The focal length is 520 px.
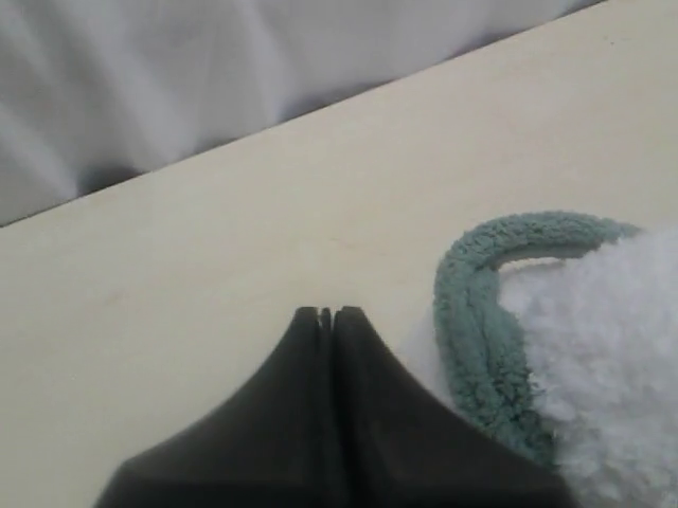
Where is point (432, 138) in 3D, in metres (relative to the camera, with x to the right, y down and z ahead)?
(0.091, -0.088, 0.492)

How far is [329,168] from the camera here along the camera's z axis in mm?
480

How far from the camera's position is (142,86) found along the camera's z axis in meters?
0.41

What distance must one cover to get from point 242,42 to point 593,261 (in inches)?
12.86

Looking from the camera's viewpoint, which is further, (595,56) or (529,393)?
(595,56)

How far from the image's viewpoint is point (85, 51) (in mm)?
364

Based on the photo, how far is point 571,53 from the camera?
54.8 centimetres

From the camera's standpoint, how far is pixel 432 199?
442 mm

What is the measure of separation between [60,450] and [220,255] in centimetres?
17.1

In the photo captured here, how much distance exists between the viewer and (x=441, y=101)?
525 millimetres

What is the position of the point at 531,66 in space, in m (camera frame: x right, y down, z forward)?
(0.201, -0.171, 0.544)

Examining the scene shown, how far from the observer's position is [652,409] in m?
0.17

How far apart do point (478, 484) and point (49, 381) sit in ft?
1.29

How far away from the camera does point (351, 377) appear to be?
0.279ft

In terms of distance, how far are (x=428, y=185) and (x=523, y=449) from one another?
0.29 metres

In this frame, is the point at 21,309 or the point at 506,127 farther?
the point at 506,127

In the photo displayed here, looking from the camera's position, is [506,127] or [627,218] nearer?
[627,218]

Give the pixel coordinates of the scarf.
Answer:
[471, 319]
